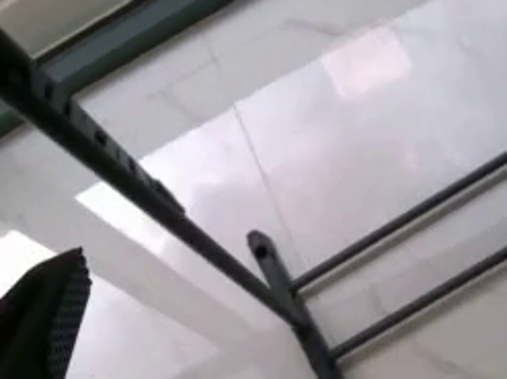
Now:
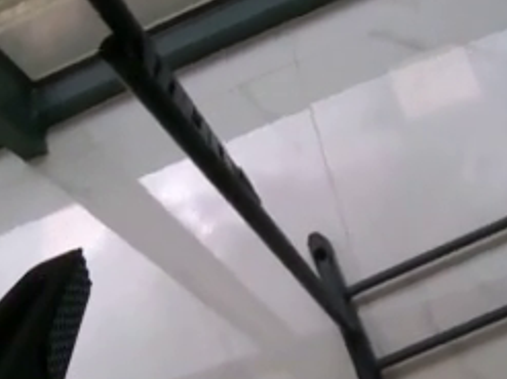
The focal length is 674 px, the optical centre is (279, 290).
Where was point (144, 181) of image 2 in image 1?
[81, 198]
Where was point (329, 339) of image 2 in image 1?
[281, 335]
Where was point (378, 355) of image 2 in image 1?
[331, 345]
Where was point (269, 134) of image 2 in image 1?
[196, 137]
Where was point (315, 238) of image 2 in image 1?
[254, 236]
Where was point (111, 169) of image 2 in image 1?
[44, 190]
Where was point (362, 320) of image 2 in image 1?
[310, 313]
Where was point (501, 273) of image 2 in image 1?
[443, 248]
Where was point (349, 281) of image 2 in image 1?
[294, 275]
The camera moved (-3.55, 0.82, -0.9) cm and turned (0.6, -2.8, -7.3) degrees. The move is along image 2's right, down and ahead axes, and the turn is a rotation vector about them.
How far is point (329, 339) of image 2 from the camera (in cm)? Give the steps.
Same point in image 1: (281, 335)
Lens distortion: small
With the camera's turn undone = (281, 335) rotated by (-0.6, 2.8, 7.3) degrees = (308, 344)
Disparity in x = 308 - 329 = -21 px
Pixels from centre = 308 - 279 = 29 px
Depth = (focal length · move right - pixels from centre · move ahead) / disparity = (674 · (-3.55) - 29 · (-0.9)) / (-21) = (-2392.7 - (-26.1)) / (-21) = -2366.6 / (-21) = 112.7 cm
